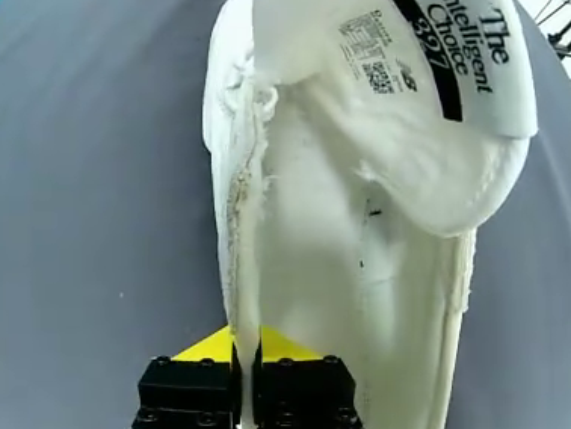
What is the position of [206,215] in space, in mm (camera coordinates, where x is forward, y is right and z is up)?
(181, -46, -1)

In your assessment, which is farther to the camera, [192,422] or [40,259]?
[40,259]

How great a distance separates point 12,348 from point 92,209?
0.13 metres

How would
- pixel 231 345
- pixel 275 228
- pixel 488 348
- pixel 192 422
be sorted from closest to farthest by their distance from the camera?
pixel 192 422
pixel 231 345
pixel 275 228
pixel 488 348

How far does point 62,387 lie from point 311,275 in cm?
17.9

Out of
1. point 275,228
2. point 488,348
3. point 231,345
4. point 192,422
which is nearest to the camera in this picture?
point 192,422

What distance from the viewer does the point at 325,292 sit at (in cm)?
15.7

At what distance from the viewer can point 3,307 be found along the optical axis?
0.15 metres

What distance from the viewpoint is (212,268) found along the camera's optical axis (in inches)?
6.88

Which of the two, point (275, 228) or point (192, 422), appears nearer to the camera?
point (192, 422)

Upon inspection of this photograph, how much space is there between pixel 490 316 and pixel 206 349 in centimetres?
18.6

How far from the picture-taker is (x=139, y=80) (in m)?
0.20

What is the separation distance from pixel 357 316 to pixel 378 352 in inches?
0.96

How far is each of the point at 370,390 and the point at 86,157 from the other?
0.23m

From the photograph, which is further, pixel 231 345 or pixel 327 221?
pixel 327 221

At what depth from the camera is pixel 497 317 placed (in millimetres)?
177

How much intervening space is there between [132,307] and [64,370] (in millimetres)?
72

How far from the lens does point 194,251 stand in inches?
6.93

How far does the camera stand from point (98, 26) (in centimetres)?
20.8

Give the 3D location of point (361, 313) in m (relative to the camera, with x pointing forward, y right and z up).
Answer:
(0.157, 0.040, -0.051)

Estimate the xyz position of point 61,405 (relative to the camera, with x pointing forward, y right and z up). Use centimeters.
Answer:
(14.6, -14.5, -13.2)

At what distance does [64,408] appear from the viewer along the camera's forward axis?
146 mm

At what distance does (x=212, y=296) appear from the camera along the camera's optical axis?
171 millimetres
